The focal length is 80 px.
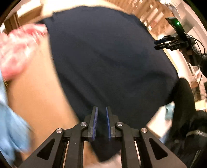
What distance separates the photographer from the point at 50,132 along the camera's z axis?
18.2 centimetres

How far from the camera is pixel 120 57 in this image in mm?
309

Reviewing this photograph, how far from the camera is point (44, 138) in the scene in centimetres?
16.7

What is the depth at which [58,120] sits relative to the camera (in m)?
0.20

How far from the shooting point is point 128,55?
0.32 m

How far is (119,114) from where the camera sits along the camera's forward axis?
26.7cm
